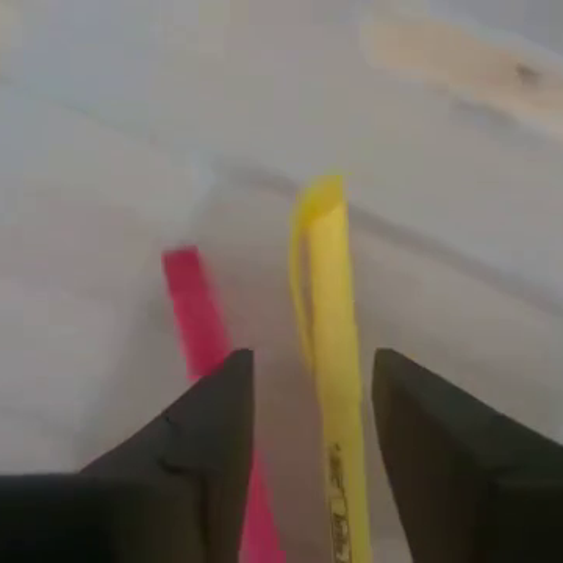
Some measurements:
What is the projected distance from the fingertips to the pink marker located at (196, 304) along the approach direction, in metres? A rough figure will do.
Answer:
0.04
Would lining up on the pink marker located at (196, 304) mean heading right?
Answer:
no
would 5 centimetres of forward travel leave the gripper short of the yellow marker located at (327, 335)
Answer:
no
